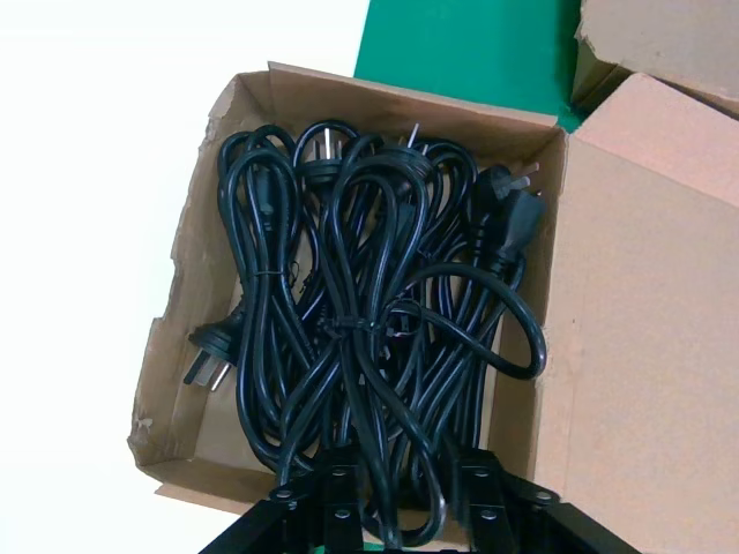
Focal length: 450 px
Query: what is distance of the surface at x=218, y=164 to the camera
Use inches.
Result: Maybe 10.6 inches.
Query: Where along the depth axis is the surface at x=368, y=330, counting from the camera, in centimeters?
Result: I'd estimate 21.0 centimeters.
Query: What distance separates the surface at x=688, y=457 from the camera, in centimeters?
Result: Depth: 27.1 centimeters.
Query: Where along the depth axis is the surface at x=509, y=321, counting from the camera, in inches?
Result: About 10.9 inches from the camera.
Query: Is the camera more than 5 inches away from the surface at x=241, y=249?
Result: Yep
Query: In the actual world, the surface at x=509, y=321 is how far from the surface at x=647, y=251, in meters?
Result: The distance is about 0.098 meters.
